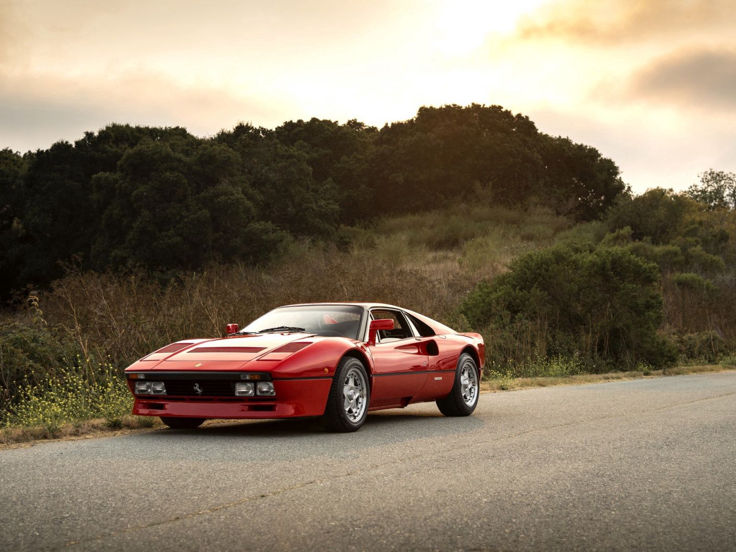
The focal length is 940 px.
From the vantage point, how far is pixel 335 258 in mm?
31246

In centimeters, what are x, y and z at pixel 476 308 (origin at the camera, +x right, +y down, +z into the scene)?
(302, 90, 2625)

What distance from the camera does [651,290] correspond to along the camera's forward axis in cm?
2769

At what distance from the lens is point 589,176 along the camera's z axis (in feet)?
214

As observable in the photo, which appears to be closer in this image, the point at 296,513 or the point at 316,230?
the point at 296,513

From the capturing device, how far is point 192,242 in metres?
39.5

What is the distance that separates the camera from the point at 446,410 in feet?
39.0

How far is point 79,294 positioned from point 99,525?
35.7ft

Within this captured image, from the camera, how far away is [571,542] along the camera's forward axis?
16.3 ft

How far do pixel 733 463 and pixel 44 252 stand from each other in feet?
133

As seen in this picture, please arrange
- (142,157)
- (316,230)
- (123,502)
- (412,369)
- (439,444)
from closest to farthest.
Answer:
1. (123,502)
2. (439,444)
3. (412,369)
4. (142,157)
5. (316,230)

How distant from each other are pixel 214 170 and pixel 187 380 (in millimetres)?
33746

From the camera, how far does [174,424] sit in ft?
33.2

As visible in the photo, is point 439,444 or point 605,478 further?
point 439,444

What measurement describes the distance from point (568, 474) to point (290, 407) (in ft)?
9.72

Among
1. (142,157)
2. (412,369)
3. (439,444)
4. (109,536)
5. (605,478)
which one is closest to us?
(109,536)

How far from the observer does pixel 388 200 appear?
59474mm

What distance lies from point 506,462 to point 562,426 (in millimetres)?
2973

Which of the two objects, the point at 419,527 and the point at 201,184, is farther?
the point at 201,184

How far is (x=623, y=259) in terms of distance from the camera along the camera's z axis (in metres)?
28.0

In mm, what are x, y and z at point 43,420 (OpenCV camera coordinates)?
(-3507, 1559, 10182)

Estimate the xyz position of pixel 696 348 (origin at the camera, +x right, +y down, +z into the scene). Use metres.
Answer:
(10.91, 2.42, 31.36)

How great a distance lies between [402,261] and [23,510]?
124ft
